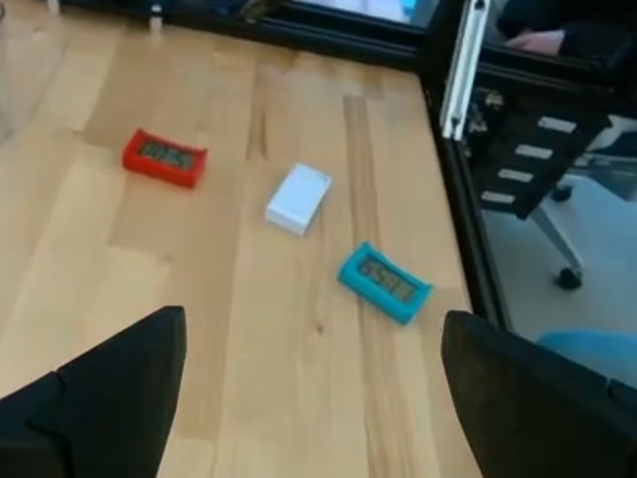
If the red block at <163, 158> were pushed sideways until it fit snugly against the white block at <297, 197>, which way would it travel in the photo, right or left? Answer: right
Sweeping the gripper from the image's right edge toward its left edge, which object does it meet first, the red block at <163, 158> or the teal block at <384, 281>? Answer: the teal block
